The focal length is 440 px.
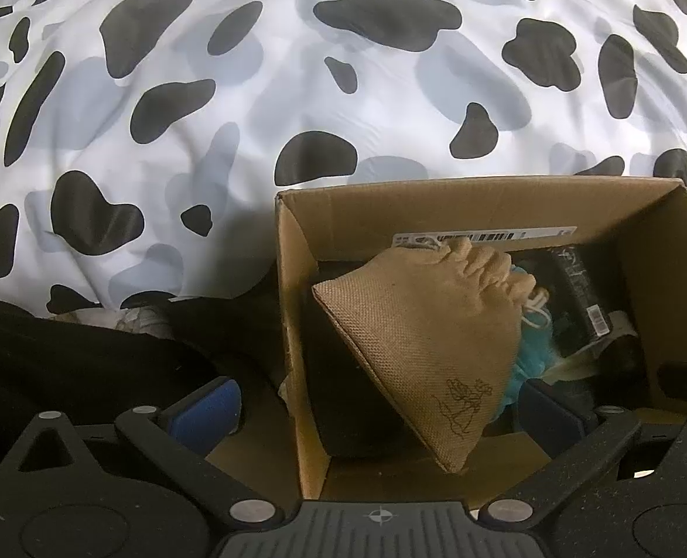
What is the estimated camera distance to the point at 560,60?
0.265 meters

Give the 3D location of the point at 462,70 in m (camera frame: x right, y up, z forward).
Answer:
(0.077, 0.141, 0.262)

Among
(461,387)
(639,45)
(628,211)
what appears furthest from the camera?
(639,45)

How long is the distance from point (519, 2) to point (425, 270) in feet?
0.820

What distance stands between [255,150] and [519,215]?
0.534 feet

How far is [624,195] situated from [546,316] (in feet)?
0.316

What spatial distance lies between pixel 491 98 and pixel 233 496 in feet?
0.907

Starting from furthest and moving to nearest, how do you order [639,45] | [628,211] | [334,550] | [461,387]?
[639,45], [628,211], [461,387], [334,550]

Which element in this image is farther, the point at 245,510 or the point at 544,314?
the point at 544,314

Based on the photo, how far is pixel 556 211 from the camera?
0.244 meters

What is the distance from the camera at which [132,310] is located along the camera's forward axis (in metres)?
0.319

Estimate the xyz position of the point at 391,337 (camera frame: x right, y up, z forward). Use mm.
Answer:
(19, -24, 174)

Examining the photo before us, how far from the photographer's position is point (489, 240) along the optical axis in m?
0.272

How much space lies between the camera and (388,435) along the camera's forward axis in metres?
0.251

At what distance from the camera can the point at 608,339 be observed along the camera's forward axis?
284 mm

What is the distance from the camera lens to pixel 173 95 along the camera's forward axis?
0.246 m

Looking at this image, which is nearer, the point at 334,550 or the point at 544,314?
the point at 334,550

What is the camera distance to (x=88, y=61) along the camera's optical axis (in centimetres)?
25.4

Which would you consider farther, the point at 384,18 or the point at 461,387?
the point at 384,18

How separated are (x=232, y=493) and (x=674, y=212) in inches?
11.79

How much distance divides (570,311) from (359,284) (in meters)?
0.177

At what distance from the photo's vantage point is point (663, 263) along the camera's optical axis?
0.244m

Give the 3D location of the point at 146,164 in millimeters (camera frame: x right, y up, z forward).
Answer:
(-127, 72, 252)
